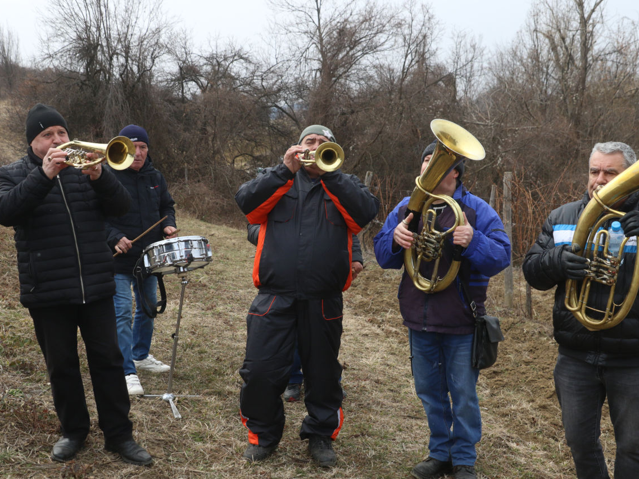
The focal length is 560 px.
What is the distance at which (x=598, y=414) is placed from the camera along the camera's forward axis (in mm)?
2784

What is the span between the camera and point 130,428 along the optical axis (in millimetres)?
3371

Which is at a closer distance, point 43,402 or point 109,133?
point 43,402

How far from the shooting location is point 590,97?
1669 cm

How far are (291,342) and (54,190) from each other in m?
1.61

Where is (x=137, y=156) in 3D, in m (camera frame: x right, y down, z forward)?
(-1.42, -0.65, 4.45)

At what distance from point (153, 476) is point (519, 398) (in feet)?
10.2

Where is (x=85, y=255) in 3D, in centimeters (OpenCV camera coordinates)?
(-130, 9, 316)

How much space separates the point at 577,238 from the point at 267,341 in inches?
71.6

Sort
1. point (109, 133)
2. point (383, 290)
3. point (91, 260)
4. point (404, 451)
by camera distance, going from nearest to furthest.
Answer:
1. point (91, 260)
2. point (404, 451)
3. point (383, 290)
4. point (109, 133)

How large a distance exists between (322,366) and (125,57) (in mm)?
18189

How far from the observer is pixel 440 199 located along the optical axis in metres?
3.16

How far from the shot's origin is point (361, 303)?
7956 mm

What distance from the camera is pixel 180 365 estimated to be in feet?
16.9

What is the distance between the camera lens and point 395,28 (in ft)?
60.8

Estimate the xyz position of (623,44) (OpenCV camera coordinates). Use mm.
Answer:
(9521, -6105, 17330)

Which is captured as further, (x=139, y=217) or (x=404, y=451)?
(x=139, y=217)

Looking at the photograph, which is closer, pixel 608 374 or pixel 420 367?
pixel 608 374

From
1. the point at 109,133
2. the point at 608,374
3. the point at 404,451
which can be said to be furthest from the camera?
the point at 109,133

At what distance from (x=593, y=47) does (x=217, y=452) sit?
18.2 m

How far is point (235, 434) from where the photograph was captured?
3823mm

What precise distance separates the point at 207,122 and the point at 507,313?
15.6 meters

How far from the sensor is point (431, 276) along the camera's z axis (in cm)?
325
